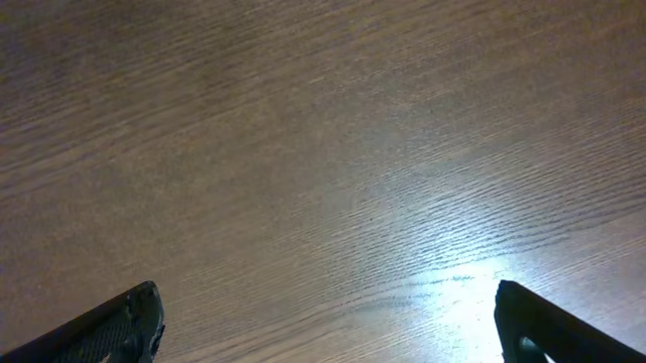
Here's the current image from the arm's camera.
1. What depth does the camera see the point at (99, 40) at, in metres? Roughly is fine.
Depth: 0.18 m.
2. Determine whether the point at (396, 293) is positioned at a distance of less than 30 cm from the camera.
yes
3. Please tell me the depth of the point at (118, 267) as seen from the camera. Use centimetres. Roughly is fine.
About 21 cm.
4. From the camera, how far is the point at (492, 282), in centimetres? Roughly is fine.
Maybe 24 cm.
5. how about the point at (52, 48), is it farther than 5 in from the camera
yes
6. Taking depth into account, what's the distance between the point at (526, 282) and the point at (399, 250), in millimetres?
Estimated: 106 mm.
